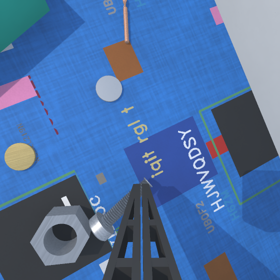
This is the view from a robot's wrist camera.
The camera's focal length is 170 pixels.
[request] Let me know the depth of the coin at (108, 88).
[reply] About 13cm
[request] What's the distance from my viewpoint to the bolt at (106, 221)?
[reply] About 12cm
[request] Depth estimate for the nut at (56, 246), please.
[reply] About 12cm
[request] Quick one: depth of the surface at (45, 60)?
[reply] About 13cm
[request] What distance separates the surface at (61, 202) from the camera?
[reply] About 13cm
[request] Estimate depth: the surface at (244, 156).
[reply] About 16cm
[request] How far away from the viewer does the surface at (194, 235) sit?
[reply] About 15cm
